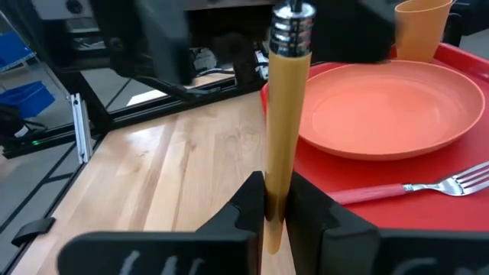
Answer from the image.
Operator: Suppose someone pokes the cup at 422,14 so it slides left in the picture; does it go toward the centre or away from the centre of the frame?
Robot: Toward the centre
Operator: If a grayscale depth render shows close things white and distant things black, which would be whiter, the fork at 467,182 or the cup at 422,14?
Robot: The fork
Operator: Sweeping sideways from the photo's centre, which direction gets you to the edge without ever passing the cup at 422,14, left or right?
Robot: Left
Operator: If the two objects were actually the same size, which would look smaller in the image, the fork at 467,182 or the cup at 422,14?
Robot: The cup
